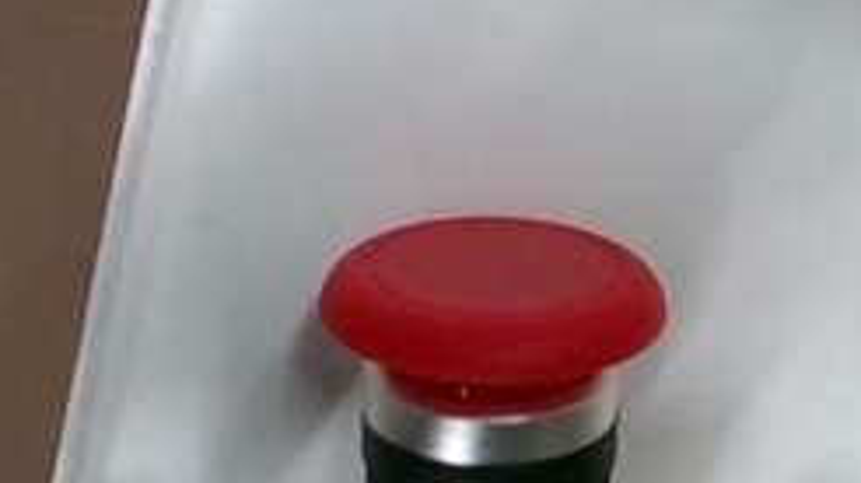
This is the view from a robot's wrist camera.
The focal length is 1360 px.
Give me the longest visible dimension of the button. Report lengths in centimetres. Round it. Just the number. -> 4
